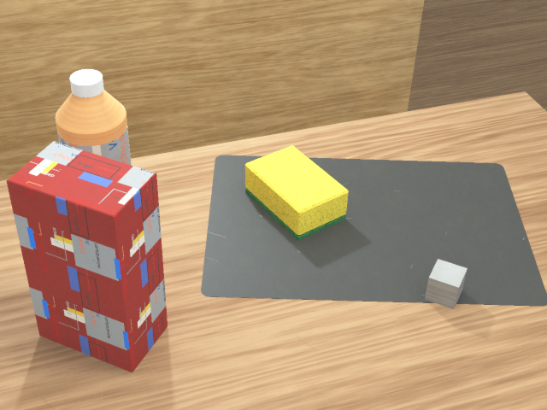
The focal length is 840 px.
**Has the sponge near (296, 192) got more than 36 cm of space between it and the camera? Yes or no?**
Yes

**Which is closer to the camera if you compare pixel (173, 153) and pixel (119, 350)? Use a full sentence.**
For pixel (173, 153) versus pixel (119, 350), closer to the camera is pixel (119, 350).

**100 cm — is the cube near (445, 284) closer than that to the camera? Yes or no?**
Yes

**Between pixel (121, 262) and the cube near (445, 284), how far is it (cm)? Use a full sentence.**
The actual distance between the cube near (445, 284) and pixel (121, 262) is close to 29.4 cm.

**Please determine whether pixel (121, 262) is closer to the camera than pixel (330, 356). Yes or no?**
Yes

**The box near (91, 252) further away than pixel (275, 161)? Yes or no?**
No

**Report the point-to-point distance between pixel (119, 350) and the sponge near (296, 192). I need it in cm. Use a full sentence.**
Going straight from pixel (119, 350) to the sponge near (296, 192) covers 24.2 cm.

